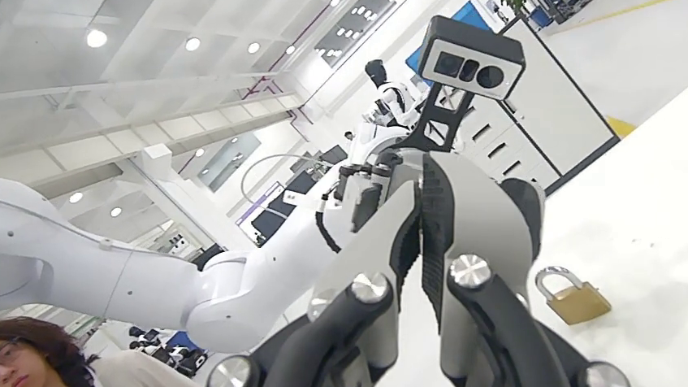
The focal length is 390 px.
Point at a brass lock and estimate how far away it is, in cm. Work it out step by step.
Pixel: (571, 295)
Edge pixels: (554, 311), (584, 281)
Span in the image = sqrt((584 - 554)^2 + (311 - 281)^2) = 42 px
Actual span: about 3.9 cm
Distance from the camera = focal length * actual span / span in the image = 390 * 3.9 / 42 = 36.2 cm
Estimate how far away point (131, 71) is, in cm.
436.4
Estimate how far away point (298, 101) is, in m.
6.35
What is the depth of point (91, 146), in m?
4.57
